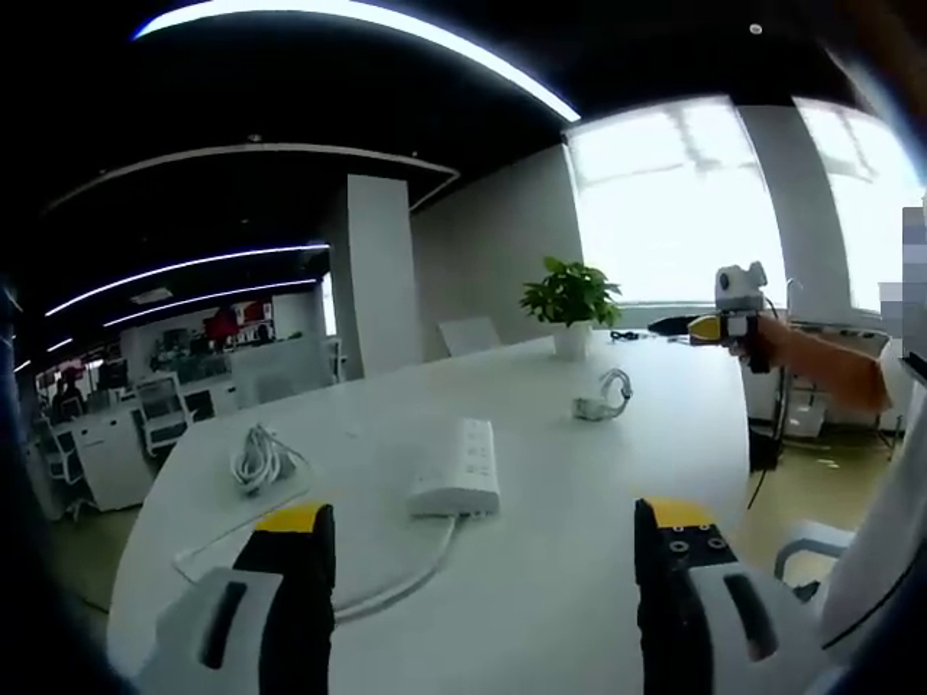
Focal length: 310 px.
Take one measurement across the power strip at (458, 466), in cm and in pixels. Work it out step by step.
True span ≈ 9.3 cm
Endpoints: (416, 466), (496, 466)
Span in pixels = 496 - 416 = 80 px
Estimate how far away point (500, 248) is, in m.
3.326
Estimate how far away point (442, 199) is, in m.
3.867
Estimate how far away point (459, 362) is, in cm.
127.2
